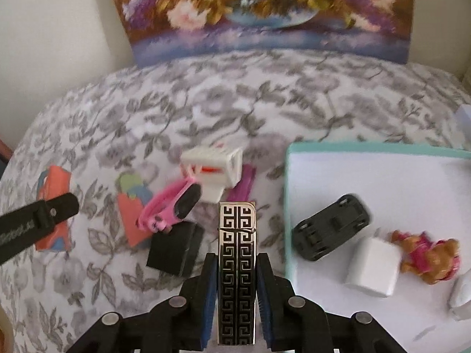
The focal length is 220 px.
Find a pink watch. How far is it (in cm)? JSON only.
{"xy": [168, 208], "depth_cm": 18.2}
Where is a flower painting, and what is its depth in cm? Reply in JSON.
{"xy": [162, 18], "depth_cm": 31.8}
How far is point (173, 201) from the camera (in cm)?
18.6
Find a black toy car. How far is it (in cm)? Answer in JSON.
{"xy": [317, 235], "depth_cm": 17.1}
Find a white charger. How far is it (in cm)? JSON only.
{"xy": [375, 263], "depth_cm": 14.6}
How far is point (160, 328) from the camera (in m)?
0.063
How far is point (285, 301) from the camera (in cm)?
8.0
